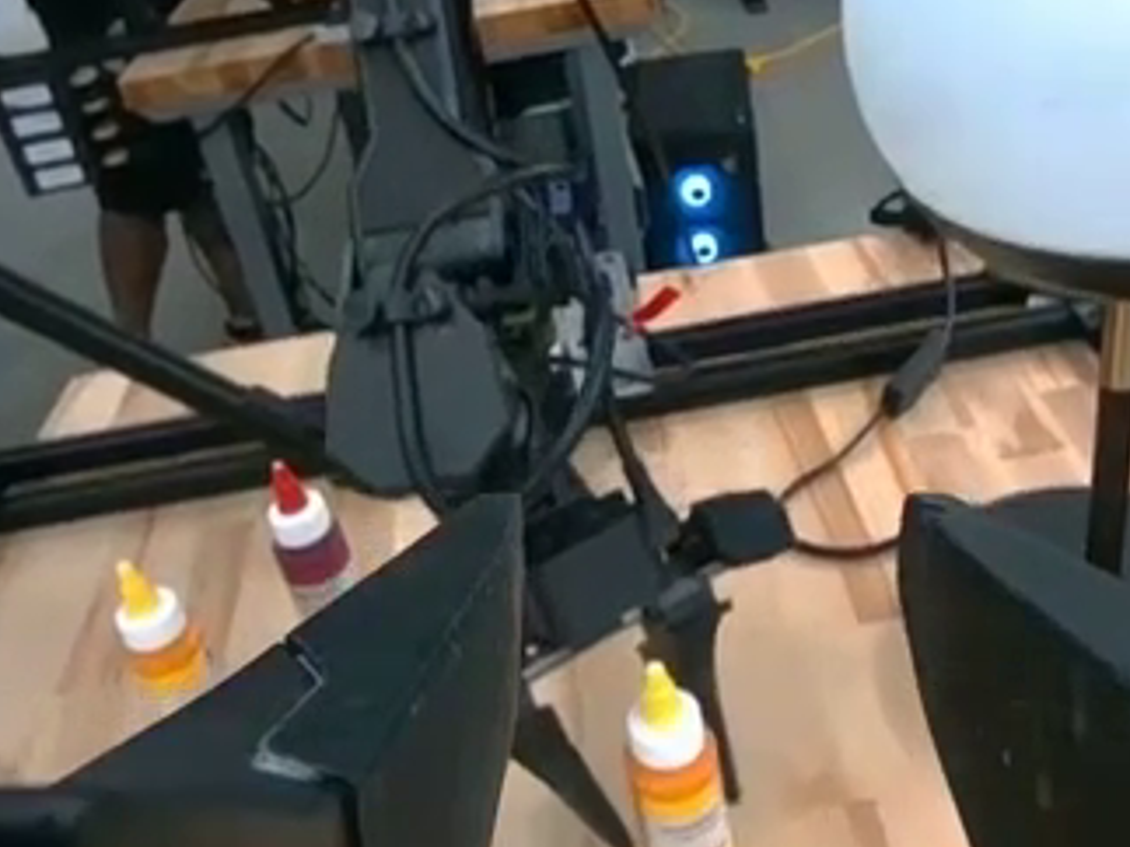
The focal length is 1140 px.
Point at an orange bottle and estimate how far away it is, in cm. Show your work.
Location: (669, 736)
Edge pixels: (633, 791), (719, 776)
Apparent size = sqrt((719 - 633)**2 + (791 - 776)**2) = 87 px
Physical size ~ 3.3 cm
Depth = focal length * physical size / apparent size = 1140 * 3.3 / 87 = 43.2 cm
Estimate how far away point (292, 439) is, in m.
0.717
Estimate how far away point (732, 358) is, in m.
0.751
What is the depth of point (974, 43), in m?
0.330
